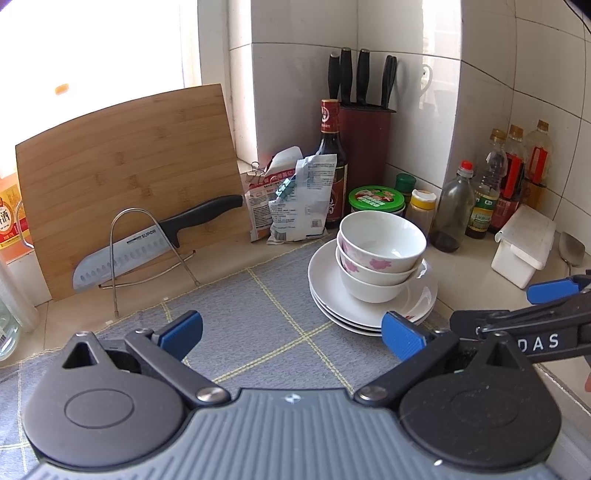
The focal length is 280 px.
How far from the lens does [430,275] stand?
1.176ft

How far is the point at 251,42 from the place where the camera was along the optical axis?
1.239 feet

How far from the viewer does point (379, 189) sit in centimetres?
50.6

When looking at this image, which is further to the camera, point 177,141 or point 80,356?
point 177,141

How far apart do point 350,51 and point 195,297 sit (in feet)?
1.735

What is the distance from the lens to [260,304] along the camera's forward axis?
385 mm

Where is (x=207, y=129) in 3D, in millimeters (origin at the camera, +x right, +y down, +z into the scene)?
(-132, -186, 385)

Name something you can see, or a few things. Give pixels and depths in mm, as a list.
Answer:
- grey checked mat (258,325): 355 mm
- knife (155,240): 364 mm
- bamboo cutting board (129,173): 338 mm

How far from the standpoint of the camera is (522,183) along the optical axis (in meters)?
0.454

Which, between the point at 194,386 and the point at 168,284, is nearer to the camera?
the point at 194,386

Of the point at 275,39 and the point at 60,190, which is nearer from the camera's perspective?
the point at 60,190

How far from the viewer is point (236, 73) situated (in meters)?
0.454

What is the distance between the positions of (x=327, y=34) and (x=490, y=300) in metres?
0.588

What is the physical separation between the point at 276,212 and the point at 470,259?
382mm

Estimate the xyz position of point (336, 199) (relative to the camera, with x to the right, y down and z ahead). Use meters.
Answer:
(0.081, -0.090, 0.500)

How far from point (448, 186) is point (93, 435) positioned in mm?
527

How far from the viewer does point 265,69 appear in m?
0.420

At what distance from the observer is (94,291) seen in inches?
15.61
